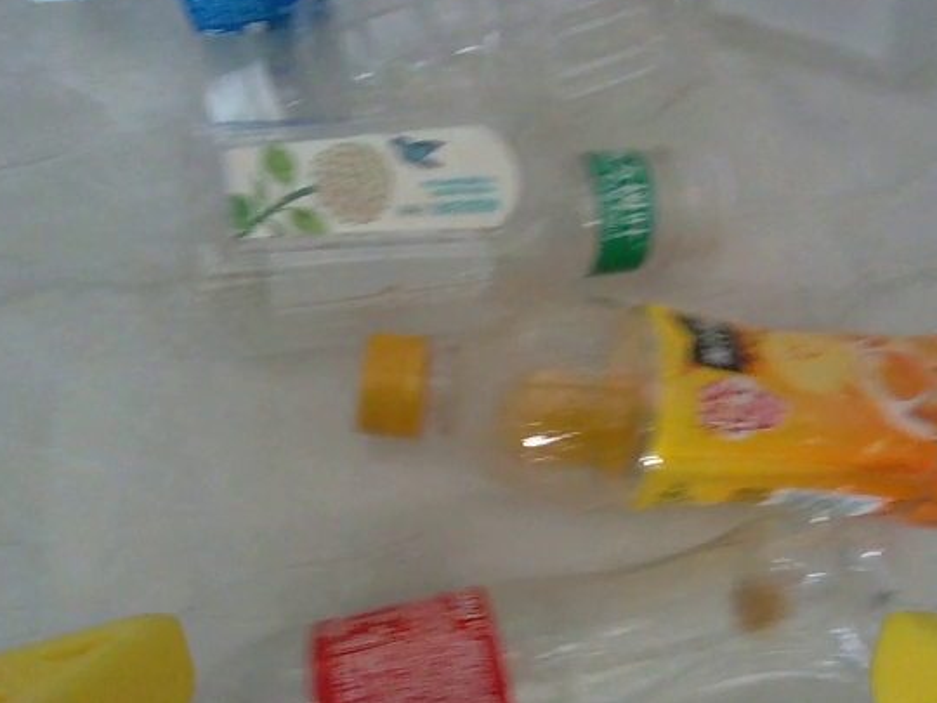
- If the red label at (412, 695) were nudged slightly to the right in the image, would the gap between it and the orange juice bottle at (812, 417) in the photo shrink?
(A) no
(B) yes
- B
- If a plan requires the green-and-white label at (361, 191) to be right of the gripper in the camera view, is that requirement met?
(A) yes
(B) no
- B
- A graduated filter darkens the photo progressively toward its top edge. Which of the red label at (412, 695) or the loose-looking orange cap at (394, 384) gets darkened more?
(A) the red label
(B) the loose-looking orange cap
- B
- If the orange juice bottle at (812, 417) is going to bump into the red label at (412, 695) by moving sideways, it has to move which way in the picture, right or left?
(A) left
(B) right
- A
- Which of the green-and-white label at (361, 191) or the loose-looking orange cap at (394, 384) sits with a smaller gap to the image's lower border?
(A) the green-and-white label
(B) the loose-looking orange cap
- B
